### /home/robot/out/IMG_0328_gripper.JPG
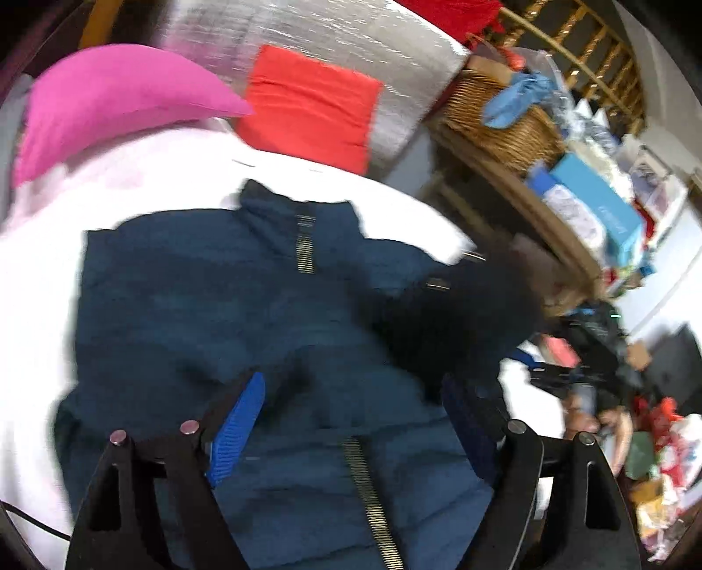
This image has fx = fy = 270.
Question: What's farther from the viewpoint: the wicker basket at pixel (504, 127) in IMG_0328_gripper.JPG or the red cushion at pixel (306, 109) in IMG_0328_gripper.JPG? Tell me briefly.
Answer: Probably the red cushion.

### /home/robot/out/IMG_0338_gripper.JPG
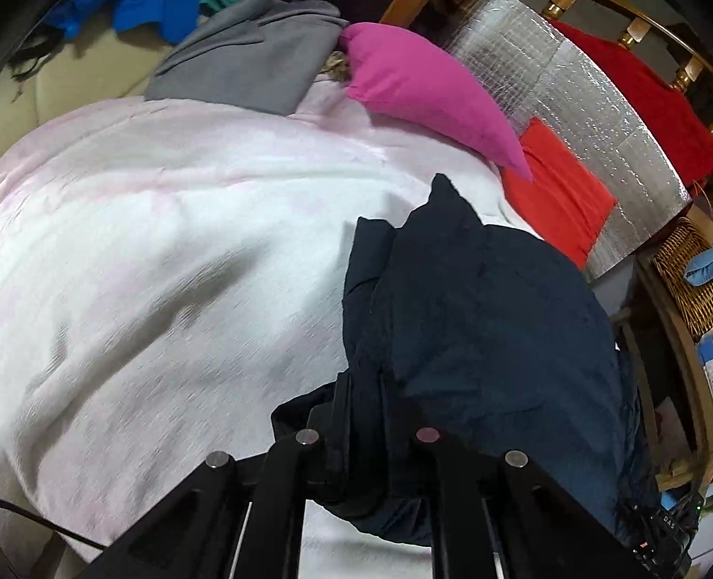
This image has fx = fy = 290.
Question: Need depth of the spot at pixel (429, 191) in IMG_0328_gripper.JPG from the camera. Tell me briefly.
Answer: Maybe 41.7 in.

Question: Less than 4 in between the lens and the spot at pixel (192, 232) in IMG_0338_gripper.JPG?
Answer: No.

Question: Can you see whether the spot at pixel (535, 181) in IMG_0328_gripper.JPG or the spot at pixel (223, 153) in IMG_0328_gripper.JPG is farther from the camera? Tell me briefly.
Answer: My answer is the spot at pixel (535, 181) in IMG_0328_gripper.JPG.

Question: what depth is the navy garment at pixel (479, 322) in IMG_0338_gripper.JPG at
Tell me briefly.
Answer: Roughly 6.8 in from the viewpoint.

